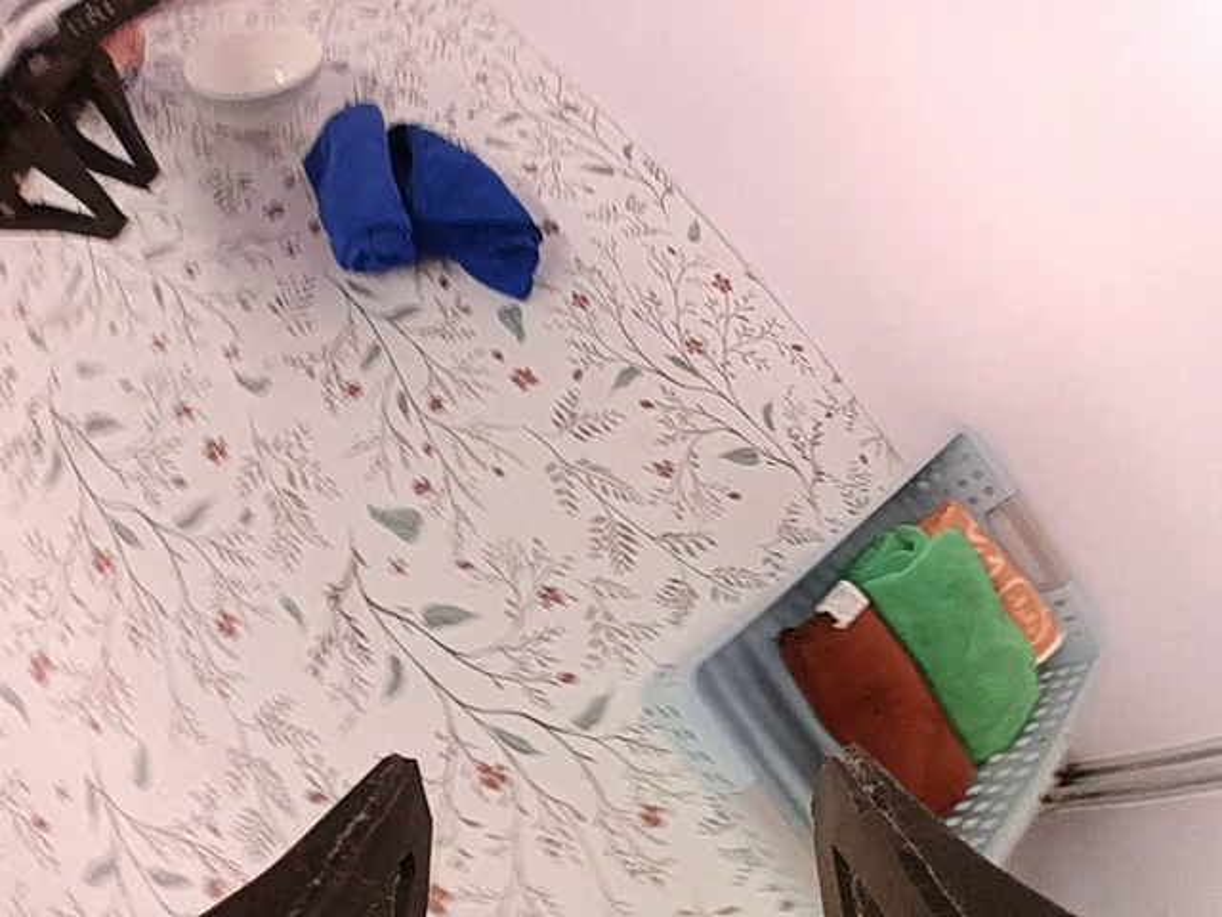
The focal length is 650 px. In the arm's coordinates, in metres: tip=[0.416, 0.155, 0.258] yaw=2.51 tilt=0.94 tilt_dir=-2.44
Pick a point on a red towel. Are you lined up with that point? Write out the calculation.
Red towel: pixel (867, 692)
Going straight down, the gripper lands at: (474, 761)
Gap right in the image ≈ 0.203 m
Gap up in the image ≈ 0.029 m
Image right, in the arm's axes = (cos(yaw), sin(yaw)) = (cos(2.51), sin(2.51)) = (-0.807, 0.590)
Image up, in the arm's axes = (-sin(yaw), cos(yaw)) = (-0.590, -0.807)
Move = gap right × image right + gap up × image up = 0.203 × (-0.807, 0.590) + 0.029 × (-0.590, -0.807) = (-0.181, 0.096) m
Goal = tip + move = (0.416, 0.155) + (-0.181, 0.096) = (0.235, 0.251) m
Distance to move = √((-0.181)² + 0.096²) = 0.205 m
Lined up (within 0.02 m)? 0.205 ≥ 0.02, so no
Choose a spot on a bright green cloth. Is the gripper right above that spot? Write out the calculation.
Bright green cloth: pixel (927, 583)
Going straight down, the gripper lands at: (474, 761)
Gap right in the image ≈ 0.245 m
Gap up in the image ≈ 0.088 m
Image right, in the arm's axes = (cos(yaw), sin(yaw)) = (cos(2.51), sin(2.51)) = (-0.807, 0.590)
Image up, in the arm's axes = (-sin(yaw), cos(yaw)) = (-0.590, -0.807)
Move = gap right × image right + gap up × image up = 0.245 × (-0.807, 0.590) + 0.088 × (-0.590, -0.807) = (-0.250, 0.074) m
Goal = tip + move = (0.416, 0.155) + (-0.250, 0.074) = (0.166, 0.229) m
Distance to move = √((-0.250)² + 0.074²) = 0.261 m
Lined up (within 0.02 m)? 0.261 ≥ 0.02, so no
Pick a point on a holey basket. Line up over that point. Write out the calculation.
Holey basket: pixel (732, 707)
Going straight down, the gripper lands at: (474, 761)
Gap right in the image ≈ 0.114 m
Gap up in the image ≈ 0.025 m
Image right, in the arm's axes = (cos(yaw), sin(yaw)) = (cos(2.51), sin(2.51)) = (-0.807, 0.590)
Image up, in the arm's axes = (-sin(yaw), cos(yaw)) = (-0.590, -0.807)
Move = gap right × image right + gap up × image up = 0.114 × (-0.807, 0.590) + 0.025 × (-0.590, -0.807) = (-0.107, 0.047) m
Goal = tip + move = (0.416, 0.155) + (-0.107, 0.047) = (0.309, 0.202) m
Distance to move = √((-0.107)² + 0.047²) = 0.117 m
Lined up already (within 0.02 m)? 0.117 ≥ 0.02, so no
